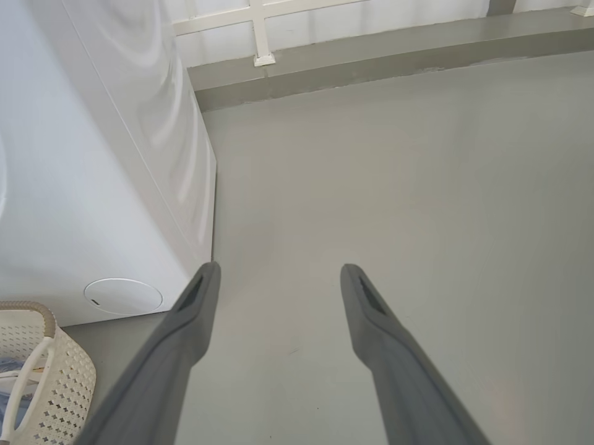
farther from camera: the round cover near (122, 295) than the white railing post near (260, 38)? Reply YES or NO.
NO
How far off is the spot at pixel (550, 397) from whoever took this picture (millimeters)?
Roughly 360mm
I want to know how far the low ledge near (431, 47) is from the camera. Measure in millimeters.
Roughly 876mm
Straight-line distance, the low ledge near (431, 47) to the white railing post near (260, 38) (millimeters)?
Roughly 482mm
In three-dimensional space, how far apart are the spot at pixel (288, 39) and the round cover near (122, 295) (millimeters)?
Roughly 896mm
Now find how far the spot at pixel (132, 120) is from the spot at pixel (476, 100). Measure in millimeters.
Roughly 805mm
